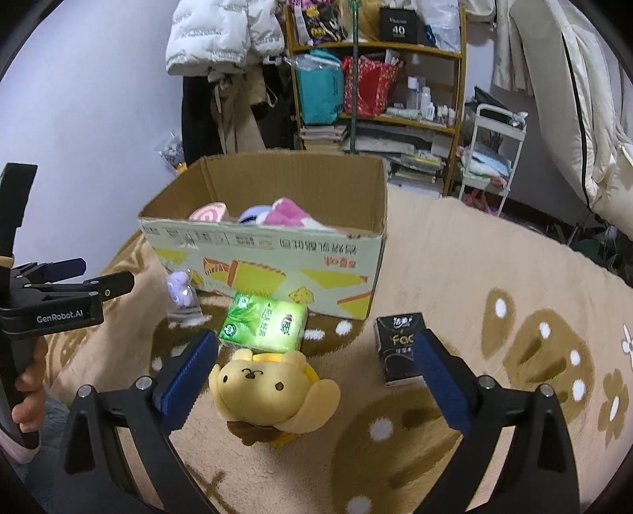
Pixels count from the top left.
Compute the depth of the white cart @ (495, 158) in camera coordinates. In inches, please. ~27.5 inches
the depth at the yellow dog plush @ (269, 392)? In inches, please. ~6.2 inches
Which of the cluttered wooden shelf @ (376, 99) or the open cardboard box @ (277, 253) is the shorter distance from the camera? the open cardboard box
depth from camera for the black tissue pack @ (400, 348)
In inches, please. ~7.7 inches
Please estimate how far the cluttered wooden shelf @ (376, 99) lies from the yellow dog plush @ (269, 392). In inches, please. ~39.8 inches
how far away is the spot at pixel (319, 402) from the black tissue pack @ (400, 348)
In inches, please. ~3.4 inches
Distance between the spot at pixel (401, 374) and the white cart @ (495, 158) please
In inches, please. ~37.6 inches
